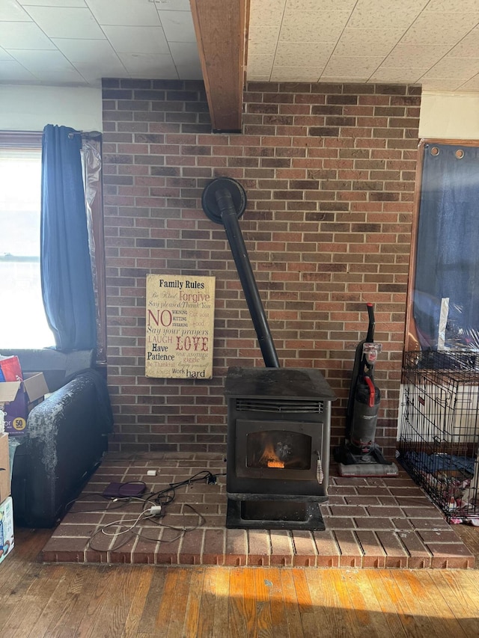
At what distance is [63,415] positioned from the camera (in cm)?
236

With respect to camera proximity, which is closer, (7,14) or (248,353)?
(7,14)

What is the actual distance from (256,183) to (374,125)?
865 millimetres

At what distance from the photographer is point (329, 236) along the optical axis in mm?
2887

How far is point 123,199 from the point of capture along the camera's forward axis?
2.87m

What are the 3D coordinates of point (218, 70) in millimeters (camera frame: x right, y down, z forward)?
(-97, -1126, 1931)

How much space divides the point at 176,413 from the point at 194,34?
7.61ft

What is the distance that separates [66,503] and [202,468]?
0.85 meters

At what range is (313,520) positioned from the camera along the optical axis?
7.41ft

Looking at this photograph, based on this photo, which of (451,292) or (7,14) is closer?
(7,14)

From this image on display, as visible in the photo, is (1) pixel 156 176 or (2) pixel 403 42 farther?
(1) pixel 156 176

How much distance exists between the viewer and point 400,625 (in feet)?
5.63

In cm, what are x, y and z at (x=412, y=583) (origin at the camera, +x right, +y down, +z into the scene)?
(79, 121, 196)

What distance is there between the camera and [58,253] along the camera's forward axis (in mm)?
2906

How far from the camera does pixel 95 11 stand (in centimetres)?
208

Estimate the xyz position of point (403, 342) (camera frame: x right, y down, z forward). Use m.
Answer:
(1.15, 0.17, 2.97)

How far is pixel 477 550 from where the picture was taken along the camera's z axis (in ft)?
7.22

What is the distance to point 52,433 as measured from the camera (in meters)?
2.26

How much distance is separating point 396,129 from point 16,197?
266 centimetres

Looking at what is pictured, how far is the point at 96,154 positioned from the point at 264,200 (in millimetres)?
1190

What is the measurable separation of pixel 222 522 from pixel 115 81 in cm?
279
